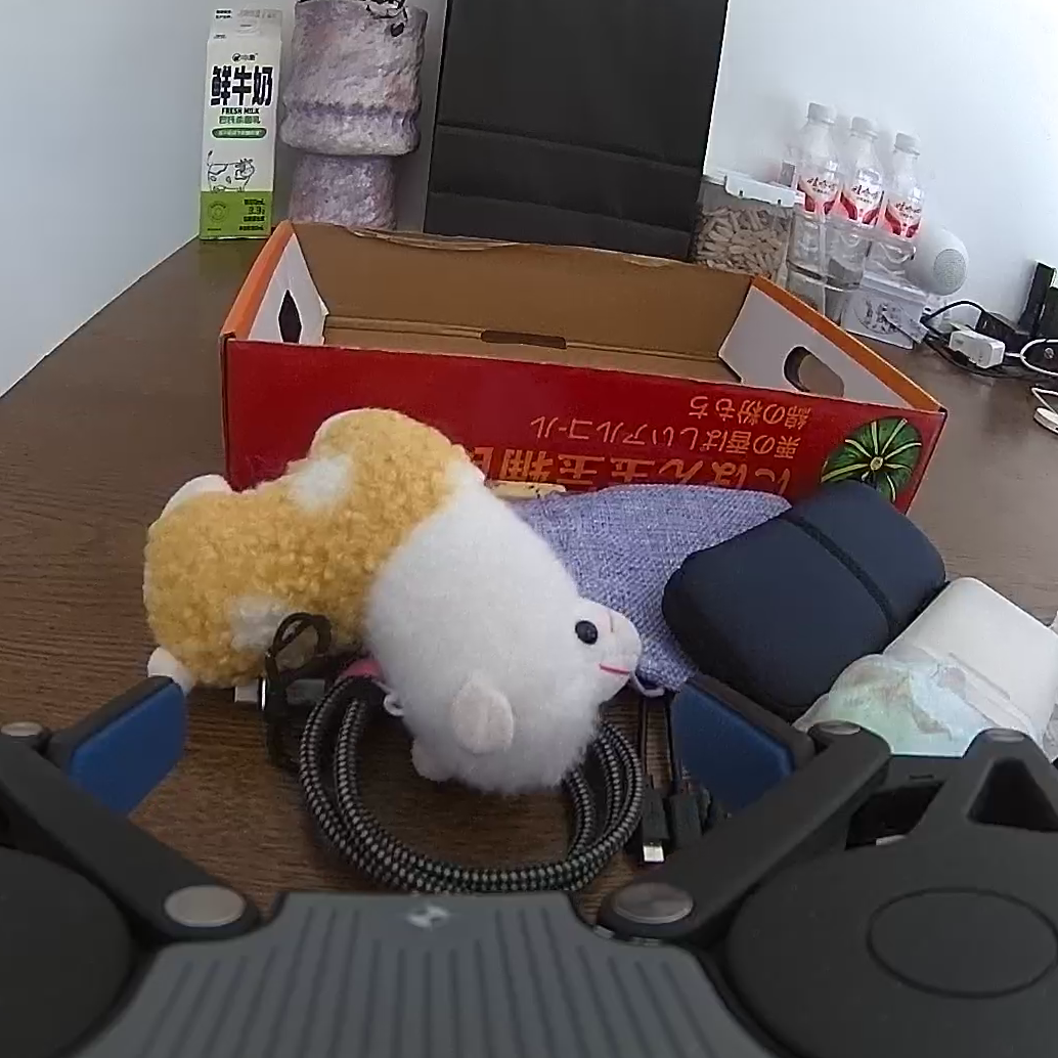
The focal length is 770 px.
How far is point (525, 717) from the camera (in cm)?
16.7
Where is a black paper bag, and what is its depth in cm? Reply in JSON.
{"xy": [581, 61], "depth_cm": 60.2}
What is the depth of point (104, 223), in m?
0.785
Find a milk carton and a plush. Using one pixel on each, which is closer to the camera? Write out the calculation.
Milk carton: pixel (246, 42), depth ≈ 60.8 cm
Plush: pixel (383, 532), depth ≈ 19.6 cm
Comparison: 19.6 < 60.8
Closer to the camera: plush
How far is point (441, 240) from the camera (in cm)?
47.7
